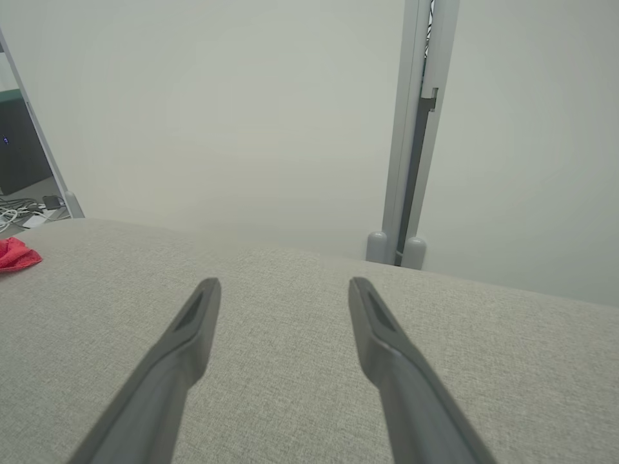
Quick one: depth of the grey post at (408, 129)?

Depth: 0.576 m.

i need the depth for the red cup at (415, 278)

This image doesn't seem to have a red cup in it.

What is the true 3D distance from the surface at (327, 439) to the surface at (364, 37)?

I'd say 0.555 m.

Looking at this photo, what's the depth of the surface at (565, 267)?

About 0.578 m from the camera.

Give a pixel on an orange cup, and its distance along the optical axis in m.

There isn't an orange cup in this view.

